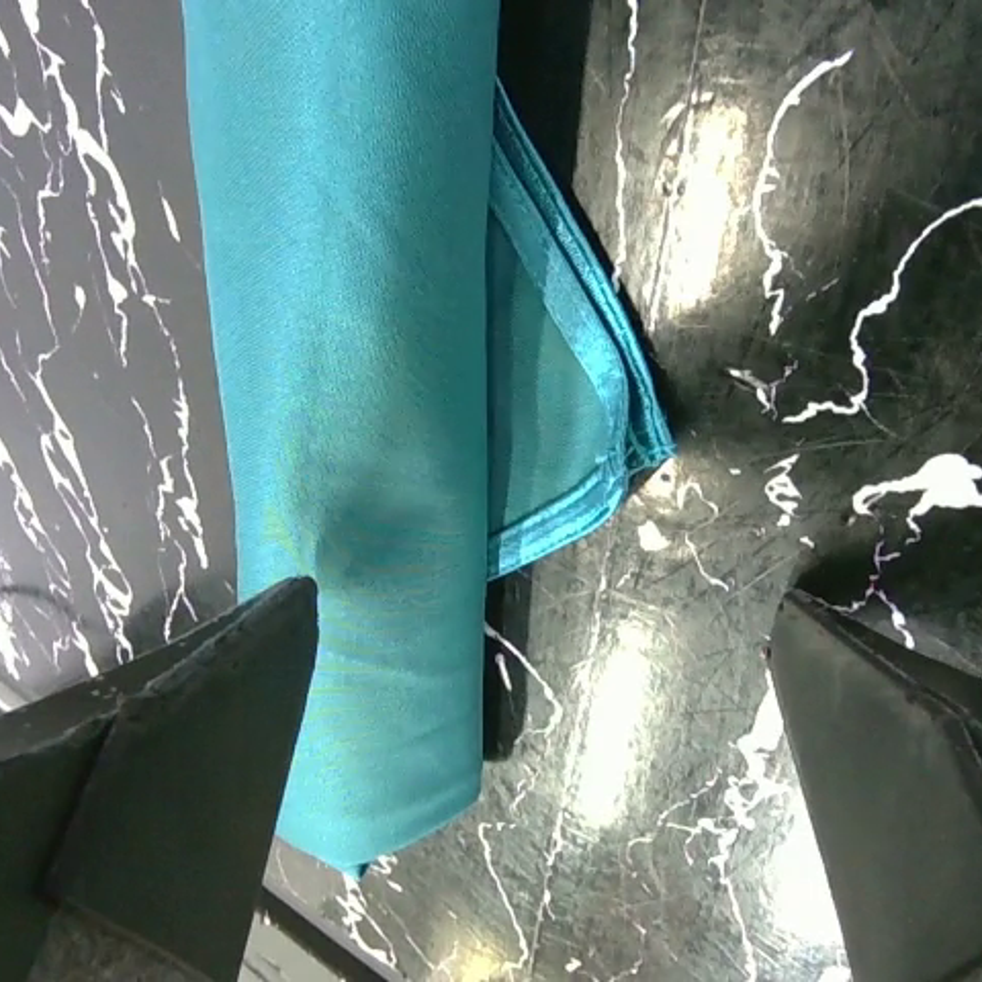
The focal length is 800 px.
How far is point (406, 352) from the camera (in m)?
0.14
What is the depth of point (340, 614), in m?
0.17
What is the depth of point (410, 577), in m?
0.16
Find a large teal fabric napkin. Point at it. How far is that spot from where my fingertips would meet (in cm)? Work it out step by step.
Where the fingertips would meet: pixel (536, 604), depth ≈ 14.9 cm
Large teal fabric napkin: pixel (436, 387), depth ≈ 14.3 cm
Ahead = object depth - fingertip depth = 14.3 - 14.9 = -0.6 cm
Right of the fingertips ≈ -1.8 cm
Down from the fingertips ≈ -3.9 cm
Total distance = √(ahead² + right² + down²) = √((-0.6)² + (-1.8)² + (-3.9)²) = 4.3 cm
